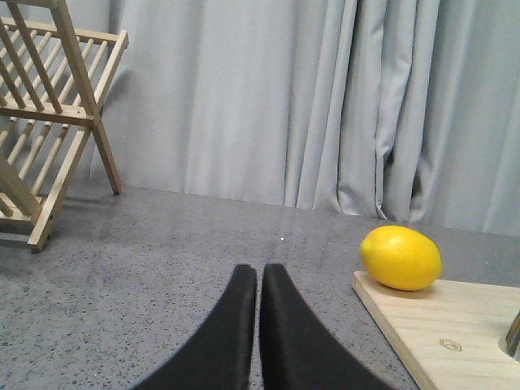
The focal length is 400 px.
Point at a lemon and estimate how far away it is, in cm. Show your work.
Position in the image: (400, 256)
Edges: (387, 285), (414, 231)
Span in pixels = √((414 - 387)² + (285 - 231)²) = 60 px
Real span ≈ 6.2 cm
Distance from the camera = focal length × real span / span in pixels = 400 × 6.2 / 60 = 41.3 cm
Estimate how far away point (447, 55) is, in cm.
74.4
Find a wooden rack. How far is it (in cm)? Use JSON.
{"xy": [53, 91], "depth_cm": 48.0}
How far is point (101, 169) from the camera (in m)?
0.76
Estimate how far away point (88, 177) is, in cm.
76.3
